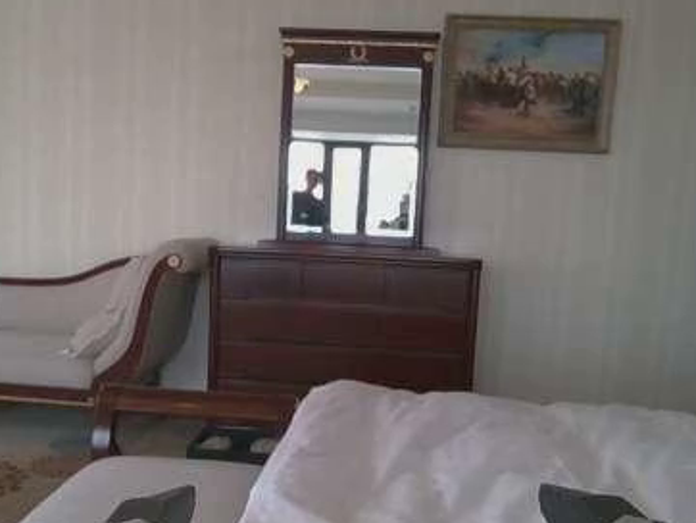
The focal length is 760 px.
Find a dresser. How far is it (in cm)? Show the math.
Position in the image: (306, 316)
Edges: (212, 315), (476, 323)
Size in the image = sqrt((476 - 212)**2 + (323 - 315)**2) = 264 px
Physical size ~ 111.8 cm
Distance from the camera = focal length * physical size / size in the image = 760 * 111.8 / 264 = 321.8 cm
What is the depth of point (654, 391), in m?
3.69
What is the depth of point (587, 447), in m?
1.39
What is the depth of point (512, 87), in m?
3.51
